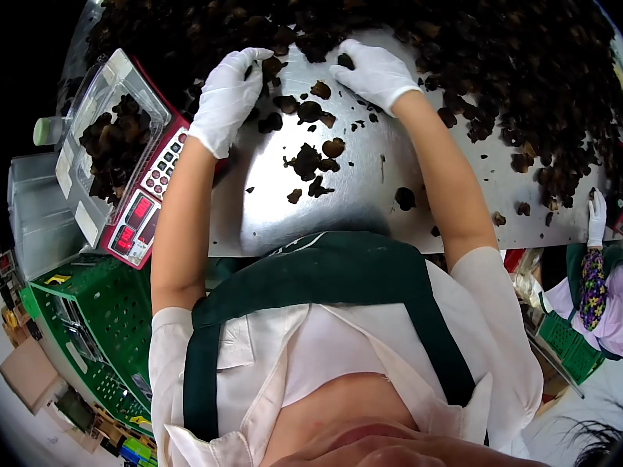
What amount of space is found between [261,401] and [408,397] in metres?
0.107

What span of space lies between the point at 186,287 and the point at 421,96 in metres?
0.388

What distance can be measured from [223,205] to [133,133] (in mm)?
201

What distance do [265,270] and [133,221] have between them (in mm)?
275

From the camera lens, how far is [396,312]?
19.7cm

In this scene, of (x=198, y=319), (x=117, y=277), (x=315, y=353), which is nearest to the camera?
(x=315, y=353)

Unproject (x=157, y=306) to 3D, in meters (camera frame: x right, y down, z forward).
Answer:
(-0.199, 0.092, 0.251)

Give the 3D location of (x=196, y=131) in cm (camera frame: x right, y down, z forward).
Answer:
(-12.9, -11.5, 22.8)

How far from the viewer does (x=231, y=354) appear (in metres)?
0.180

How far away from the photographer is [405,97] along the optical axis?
0.241m

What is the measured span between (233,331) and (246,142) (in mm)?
282

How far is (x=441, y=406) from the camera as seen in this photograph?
0.112 metres

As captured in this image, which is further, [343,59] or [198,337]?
[343,59]

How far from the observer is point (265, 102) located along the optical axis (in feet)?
1.091

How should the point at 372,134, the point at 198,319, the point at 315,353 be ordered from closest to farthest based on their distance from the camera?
the point at 315,353
the point at 198,319
the point at 372,134

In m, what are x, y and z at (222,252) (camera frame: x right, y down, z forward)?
(-0.161, 0.034, 0.412)

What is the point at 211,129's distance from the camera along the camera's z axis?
9.00 inches

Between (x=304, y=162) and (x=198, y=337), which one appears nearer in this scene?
(x=198, y=337)

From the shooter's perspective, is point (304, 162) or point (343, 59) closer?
point (343, 59)

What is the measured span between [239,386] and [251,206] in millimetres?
282

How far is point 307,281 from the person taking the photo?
22.1 cm

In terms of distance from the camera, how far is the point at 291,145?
1.145 ft

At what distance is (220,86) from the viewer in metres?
0.220
